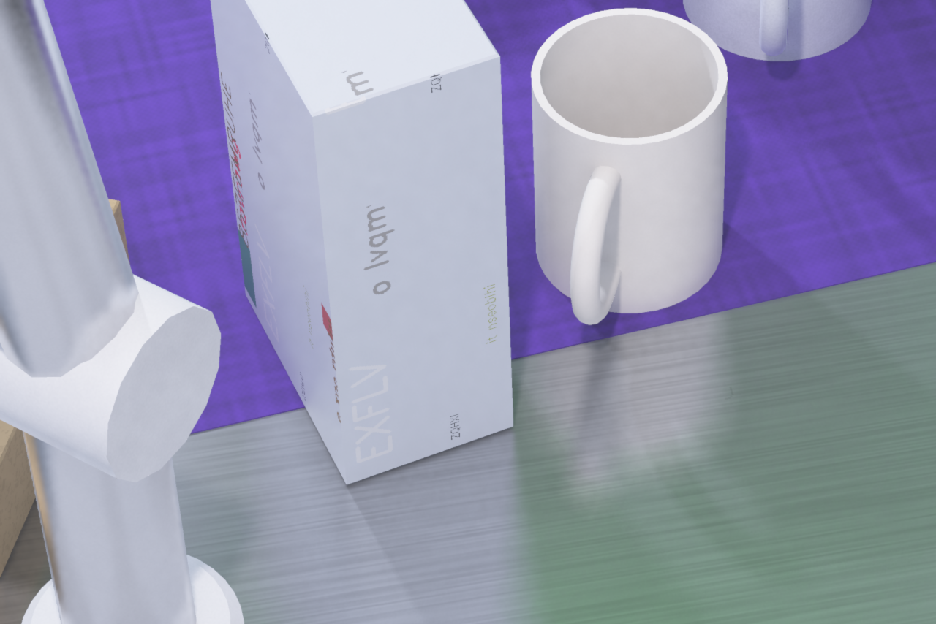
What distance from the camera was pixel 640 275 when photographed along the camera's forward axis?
3.913 ft

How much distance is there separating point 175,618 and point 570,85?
259mm

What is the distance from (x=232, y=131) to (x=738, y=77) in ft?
0.743

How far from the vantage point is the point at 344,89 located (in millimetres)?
1036

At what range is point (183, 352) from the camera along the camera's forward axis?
0.972 m

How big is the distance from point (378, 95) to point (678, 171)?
6.30 inches

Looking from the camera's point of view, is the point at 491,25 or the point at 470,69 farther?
the point at 491,25

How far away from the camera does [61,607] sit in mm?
1053

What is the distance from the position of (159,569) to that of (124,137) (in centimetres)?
28.1

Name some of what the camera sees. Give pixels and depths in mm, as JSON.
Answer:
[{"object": "mug", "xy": [629, 191], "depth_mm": 1161}]

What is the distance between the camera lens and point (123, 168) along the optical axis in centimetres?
126.3

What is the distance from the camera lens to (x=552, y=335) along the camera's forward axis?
1.201m

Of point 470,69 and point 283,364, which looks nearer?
point 470,69

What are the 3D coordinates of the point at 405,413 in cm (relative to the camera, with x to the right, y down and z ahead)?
(-2.1, 3.4, 114.4)

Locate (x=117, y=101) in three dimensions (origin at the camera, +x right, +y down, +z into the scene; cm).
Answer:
(-13.1, -7.9, 128.7)

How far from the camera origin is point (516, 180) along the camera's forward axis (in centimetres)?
125.2

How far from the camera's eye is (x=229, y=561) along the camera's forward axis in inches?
44.86

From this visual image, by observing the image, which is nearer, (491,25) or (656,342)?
(656,342)
